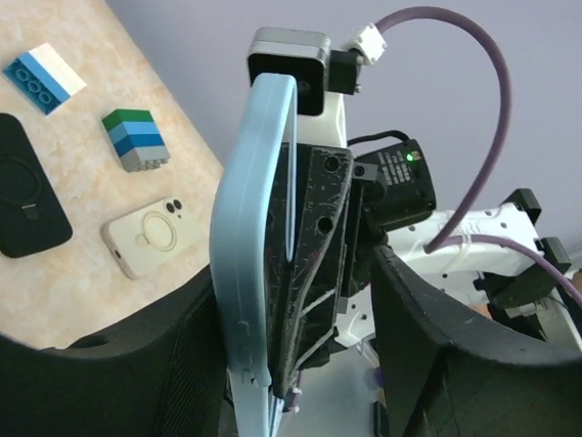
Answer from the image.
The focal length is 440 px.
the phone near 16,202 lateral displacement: Left 11.2 inches.
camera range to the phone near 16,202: 17.0 inches.
